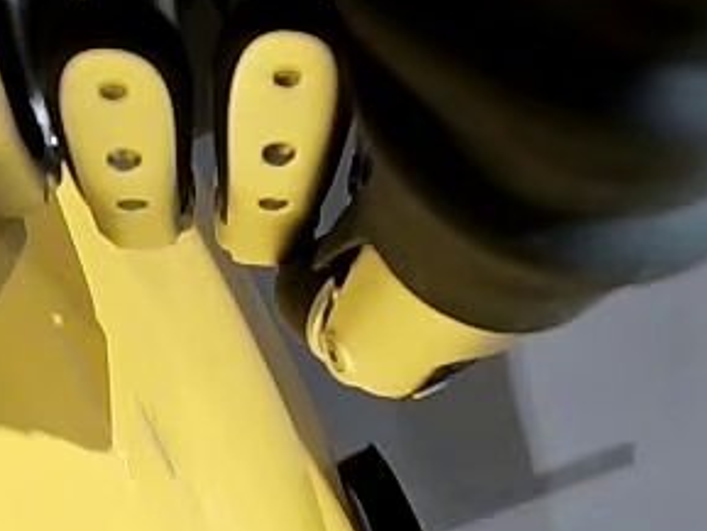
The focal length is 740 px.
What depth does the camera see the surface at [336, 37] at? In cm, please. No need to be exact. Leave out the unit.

8

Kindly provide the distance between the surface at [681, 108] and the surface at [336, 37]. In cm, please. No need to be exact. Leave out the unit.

4

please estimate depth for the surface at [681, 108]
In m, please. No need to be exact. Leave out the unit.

0.06

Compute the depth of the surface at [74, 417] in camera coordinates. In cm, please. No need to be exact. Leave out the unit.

11

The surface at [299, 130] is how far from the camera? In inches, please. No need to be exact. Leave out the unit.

4

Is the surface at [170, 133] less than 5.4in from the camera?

yes

